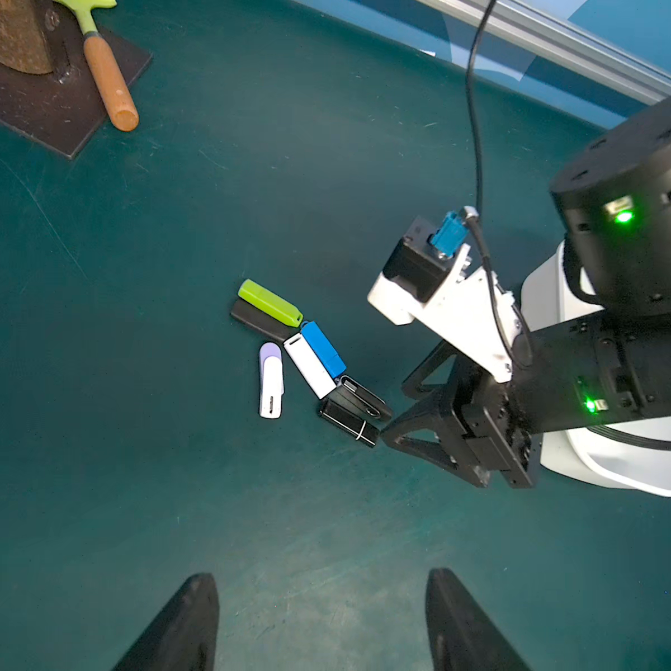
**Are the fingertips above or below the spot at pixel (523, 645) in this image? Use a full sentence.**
In the image, the fingertips are above the spot at pixel (523, 645).

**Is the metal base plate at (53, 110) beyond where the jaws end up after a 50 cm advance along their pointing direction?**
nope

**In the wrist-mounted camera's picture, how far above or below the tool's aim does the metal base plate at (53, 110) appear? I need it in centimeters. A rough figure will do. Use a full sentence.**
In the end effector frame, the vertical misalignment between the approach axis and the metal base plate at (53, 110) is 11 cm up.

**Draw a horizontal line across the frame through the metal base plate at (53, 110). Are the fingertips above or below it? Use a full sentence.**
In the frame, the fingertips are below the metal base plate at (53, 110).

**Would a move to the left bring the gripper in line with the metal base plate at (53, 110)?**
yep

